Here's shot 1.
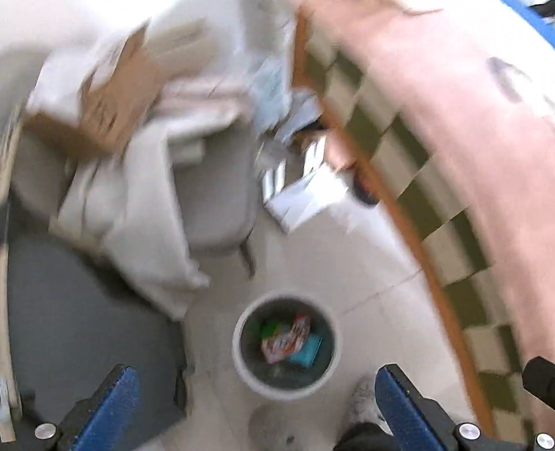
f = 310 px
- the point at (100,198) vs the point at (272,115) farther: the point at (272,115)
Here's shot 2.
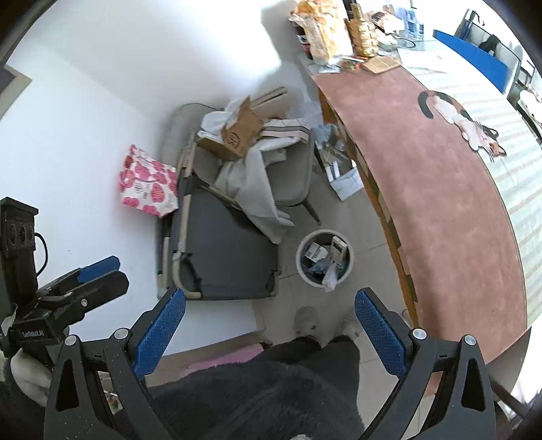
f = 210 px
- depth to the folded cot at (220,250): 79.0 cm
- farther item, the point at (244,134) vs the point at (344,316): the point at (344,316)
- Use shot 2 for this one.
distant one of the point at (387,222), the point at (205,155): the point at (205,155)
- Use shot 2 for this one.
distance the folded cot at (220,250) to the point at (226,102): 67.3 cm
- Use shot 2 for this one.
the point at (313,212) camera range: 98.8 cm
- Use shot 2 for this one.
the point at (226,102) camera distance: 84.2 cm
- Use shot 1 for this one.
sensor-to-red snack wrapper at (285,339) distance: 76.9 cm
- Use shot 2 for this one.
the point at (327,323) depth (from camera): 101.8 cm
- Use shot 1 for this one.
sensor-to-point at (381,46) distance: 34.4 cm
